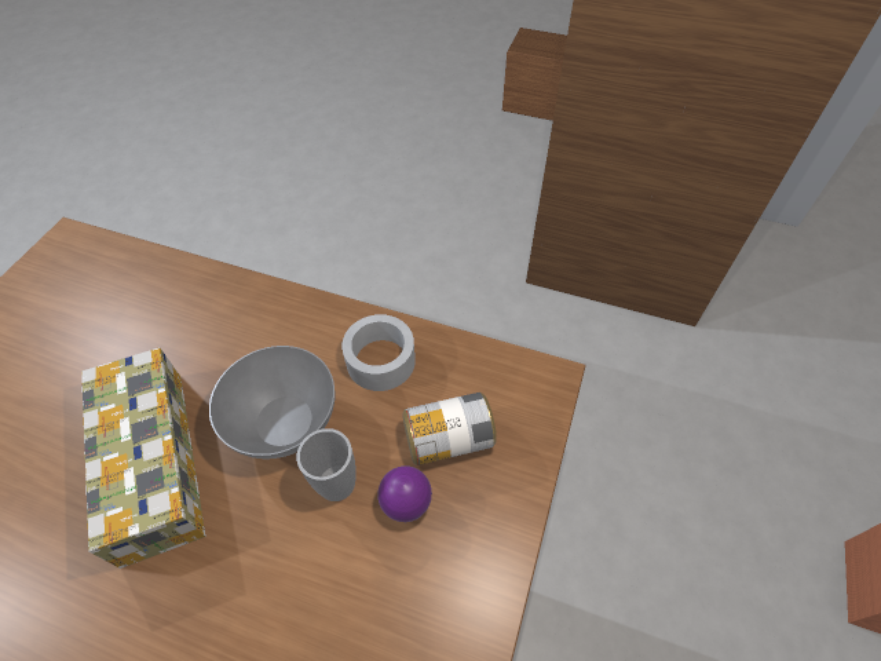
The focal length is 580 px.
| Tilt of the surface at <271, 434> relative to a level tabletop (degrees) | 1 degree |
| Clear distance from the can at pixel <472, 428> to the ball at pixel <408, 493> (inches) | 0.3 inches |
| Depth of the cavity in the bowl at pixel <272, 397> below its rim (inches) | 2.6 inches |
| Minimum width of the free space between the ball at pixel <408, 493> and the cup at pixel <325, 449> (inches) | 1.3 inches |
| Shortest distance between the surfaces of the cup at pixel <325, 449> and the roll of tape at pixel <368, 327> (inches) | 4.4 inches |
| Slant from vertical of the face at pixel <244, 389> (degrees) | 35 degrees |
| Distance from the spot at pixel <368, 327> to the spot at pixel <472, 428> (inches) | 9.1 inches |
